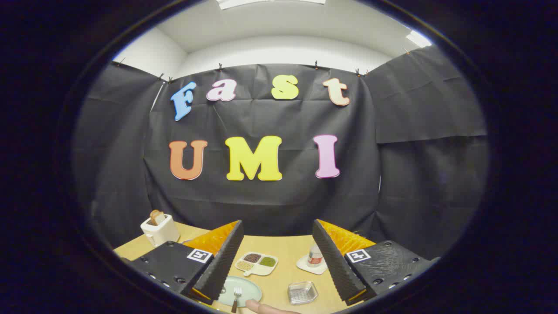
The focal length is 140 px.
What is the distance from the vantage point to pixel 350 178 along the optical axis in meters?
0.85

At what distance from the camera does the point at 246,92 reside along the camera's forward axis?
84.9cm

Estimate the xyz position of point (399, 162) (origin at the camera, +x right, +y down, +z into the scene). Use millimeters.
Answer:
(745, 22, 662)

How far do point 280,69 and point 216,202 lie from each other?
3.871 feet

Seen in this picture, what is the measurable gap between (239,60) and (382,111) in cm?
123.0

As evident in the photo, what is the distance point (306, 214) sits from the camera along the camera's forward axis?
2.681 ft

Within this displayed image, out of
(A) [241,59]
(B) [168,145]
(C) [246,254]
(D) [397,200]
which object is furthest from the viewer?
(A) [241,59]

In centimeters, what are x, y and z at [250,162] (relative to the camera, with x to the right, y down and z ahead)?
(-19.3, 1.5, 82.9)

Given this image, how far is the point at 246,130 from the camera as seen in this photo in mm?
833

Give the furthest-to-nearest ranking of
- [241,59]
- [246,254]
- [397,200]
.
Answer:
[241,59], [397,200], [246,254]

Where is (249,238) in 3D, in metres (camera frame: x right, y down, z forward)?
(-0.189, 0.502, 0.649)

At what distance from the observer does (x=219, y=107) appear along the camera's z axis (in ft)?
2.71

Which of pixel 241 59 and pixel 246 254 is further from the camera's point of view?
pixel 241 59

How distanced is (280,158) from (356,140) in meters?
0.54

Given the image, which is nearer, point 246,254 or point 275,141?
point 246,254

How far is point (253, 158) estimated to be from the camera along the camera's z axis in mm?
832

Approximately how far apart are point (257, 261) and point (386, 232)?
0.86 metres

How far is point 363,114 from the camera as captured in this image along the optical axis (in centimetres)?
86.4

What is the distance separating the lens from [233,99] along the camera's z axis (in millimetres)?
833

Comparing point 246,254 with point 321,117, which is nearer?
point 246,254

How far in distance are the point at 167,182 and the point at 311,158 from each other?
3.368 ft

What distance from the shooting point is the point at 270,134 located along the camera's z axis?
85.1cm

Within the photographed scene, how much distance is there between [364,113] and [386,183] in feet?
1.98
